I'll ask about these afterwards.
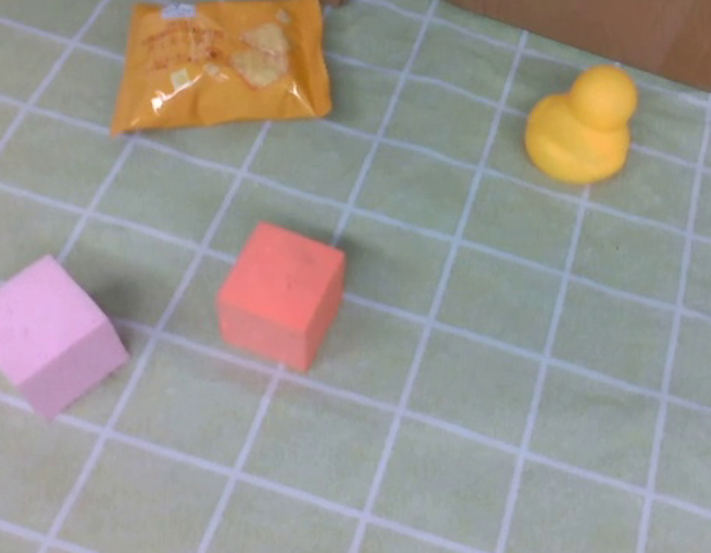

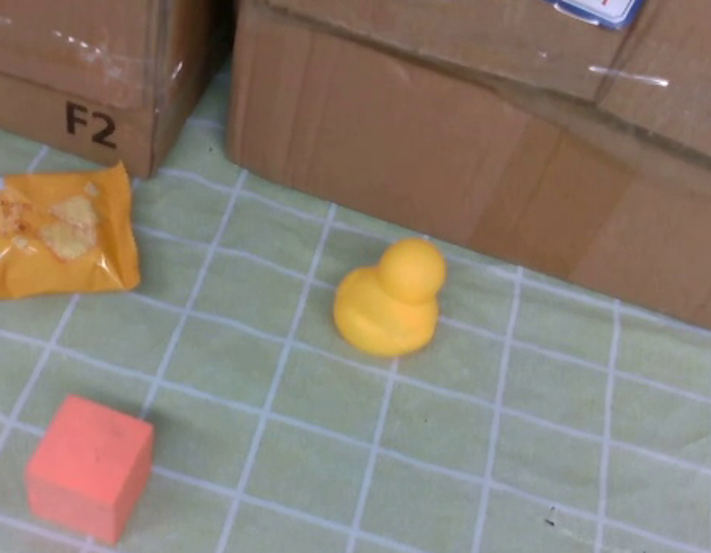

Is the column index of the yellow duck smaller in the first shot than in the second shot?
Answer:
no
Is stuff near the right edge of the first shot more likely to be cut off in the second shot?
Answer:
no
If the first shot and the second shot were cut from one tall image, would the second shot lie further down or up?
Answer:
up
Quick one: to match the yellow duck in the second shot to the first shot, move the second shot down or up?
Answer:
up
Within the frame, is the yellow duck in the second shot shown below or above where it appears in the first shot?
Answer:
below
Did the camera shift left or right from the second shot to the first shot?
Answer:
left
